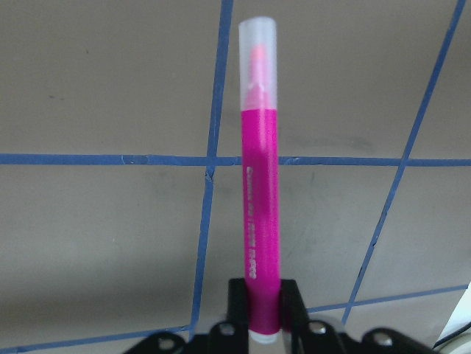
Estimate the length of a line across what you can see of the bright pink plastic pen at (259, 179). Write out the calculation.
Actual size: about 1.4 cm
Endpoints: (243, 180), (278, 179)
Apparent size = sqrt((278 - 243)^2 + (180 - 179)^2) = 35 px
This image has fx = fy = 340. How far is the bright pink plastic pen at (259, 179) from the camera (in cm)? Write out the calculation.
Distance from the camera = focal length * actual size / apparent size = 340 * 1.4 / 35 = 13.6 cm
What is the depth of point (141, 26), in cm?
27.5
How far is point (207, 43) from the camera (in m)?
0.29
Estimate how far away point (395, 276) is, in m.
0.52
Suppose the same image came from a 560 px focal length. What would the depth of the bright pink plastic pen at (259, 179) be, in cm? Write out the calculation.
Distance from the camera = focal length * actual size / apparent size = 560 * 1.4 / 35 = 22.4 cm
